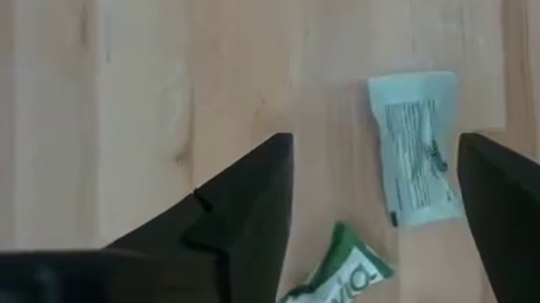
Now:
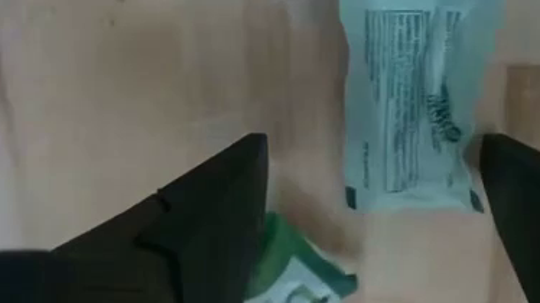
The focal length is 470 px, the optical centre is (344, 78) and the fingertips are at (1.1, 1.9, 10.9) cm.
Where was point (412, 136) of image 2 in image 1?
[421, 171]
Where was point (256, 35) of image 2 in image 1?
[333, 121]
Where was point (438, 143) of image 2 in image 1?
[435, 173]
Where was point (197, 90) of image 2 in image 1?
[299, 151]
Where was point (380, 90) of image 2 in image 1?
[399, 146]
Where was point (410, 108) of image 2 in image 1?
[417, 155]
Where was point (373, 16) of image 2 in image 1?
[389, 107]
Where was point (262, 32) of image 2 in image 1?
[336, 119]
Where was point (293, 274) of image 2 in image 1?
[354, 258]
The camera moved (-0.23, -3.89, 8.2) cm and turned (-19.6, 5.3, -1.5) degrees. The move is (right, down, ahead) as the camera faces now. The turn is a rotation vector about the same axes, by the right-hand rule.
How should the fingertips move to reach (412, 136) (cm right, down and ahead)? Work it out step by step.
Match in image 1: (421, 171)
Lens distortion: small
Corrected for the turn = (421, 171) rotated by (19.6, -5.3, 1.5) degrees = (376, 10)
Shift in y = 10 - 136 = -126 px
Pixels from centre = 10 - 78 = -68 px
Depth = (focal length × move down - pixels from centre × move ahead) / shift = (470 × (-3.89) - (-68) × 8.2) / (-126) = (-1828.3 - (-557.6)) / (-126) = -1270.7 / (-126) = 10.1 cm
Right of the camera = (x - centre x) × depth / focal length = (412 - 344) × 10.1 / 470 = 1.5 cm
Down from the camera = (y - centre y) × depth / focal length = (136 - 78) × 10.1 / 470 = 1.2 cm
From the fingertips = (right, down, depth) - fingertips = (1.5, 1.2, 10.1) - (1.1, 1.9, 10.9) = (0.4, -0.7, -0.8) cm
Is that point where the fingertips would close? yes
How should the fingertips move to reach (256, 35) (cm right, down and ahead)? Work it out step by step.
Match in image 1: (333, 121)
Lens distortion: small
Corrected for the turn = (333, 121) rotated by (19.6, -5.3, 1.5) degrees = (289, -44)
Shift in y = -44 - 35 = -79 px
Pixels from centre = -44 - 78 = -122 px
Depth = (focal length × move down - pixels from centre × move ahead) / shift = (470 × (-3.89) - (-122) × 8.2) / (-79) = (-1828.3 - (-1000.4)) / (-79) = -827.9 / (-79) = 10.5 cm
Right of the camera = (x - centre x) × depth / focal length = (256 - 344) × 10.5 / 470 = -2.0 cm
Down from the camera = (y - centre y) × depth / focal length = (35 - 78) × 10.5 / 470 = -1.0 cm
From the fingertips = (right, down, depth) - fingertips = (-2.0, -1.0, 10.5) - (1.1, 1.9, 10.9) = (-3.1, -2.9, -0.4) cm
Is that point where the fingertips would close? no
